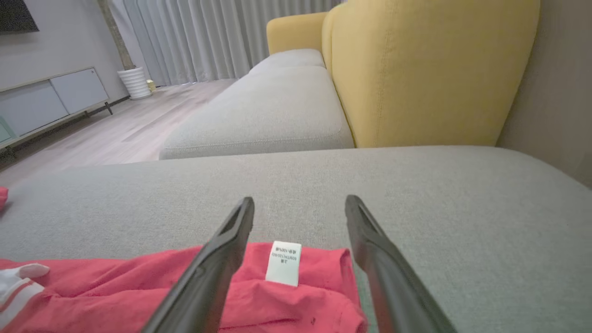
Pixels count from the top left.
Judging by eye, pixel (325,151) is 42.7 cm from the camera.
Judging by eye, pixel (176,261) is 20.0 cm from the camera.
Judging by eye, pixel (508,168) is 33.4 cm from the camera.
Judging by eye, pixel (450,165) is 34.6 cm from the camera.
